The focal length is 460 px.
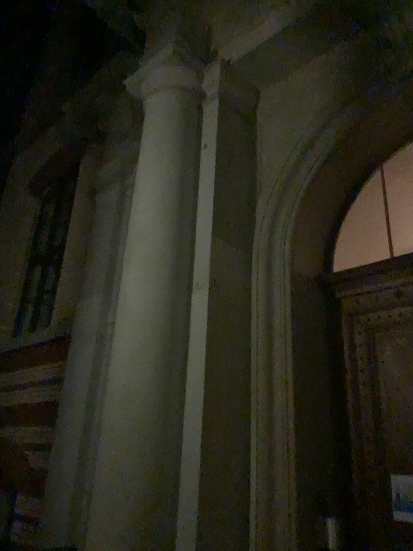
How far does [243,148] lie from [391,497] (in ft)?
10.6

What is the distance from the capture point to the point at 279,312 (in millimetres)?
3791

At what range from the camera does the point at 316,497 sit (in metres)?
3.45

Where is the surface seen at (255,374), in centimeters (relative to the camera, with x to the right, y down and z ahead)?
(40, 82, 363)

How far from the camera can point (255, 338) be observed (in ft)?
12.3

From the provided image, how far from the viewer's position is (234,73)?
4617mm

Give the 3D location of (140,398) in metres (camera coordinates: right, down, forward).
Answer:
(-0.46, 0.90, 3.24)

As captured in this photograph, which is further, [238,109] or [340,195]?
[238,109]

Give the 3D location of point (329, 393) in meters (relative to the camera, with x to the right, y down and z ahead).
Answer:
(1.00, 1.01, 3.75)

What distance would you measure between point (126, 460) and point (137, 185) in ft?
7.11

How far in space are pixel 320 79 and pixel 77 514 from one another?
3.99 meters

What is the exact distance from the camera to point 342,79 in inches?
156

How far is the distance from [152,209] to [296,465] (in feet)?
7.53

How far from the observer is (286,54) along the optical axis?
436cm

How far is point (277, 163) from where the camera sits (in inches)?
167

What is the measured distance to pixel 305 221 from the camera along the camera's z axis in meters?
4.15

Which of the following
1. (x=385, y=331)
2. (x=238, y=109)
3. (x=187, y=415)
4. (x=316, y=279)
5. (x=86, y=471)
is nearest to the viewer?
(x=86, y=471)

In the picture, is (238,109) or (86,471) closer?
(86,471)

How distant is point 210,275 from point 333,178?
1522 millimetres

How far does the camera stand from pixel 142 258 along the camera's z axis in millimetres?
3646

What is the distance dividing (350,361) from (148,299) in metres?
1.77

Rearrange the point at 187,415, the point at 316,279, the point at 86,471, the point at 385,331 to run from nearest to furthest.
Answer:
the point at 86,471 < the point at 187,415 < the point at 385,331 < the point at 316,279
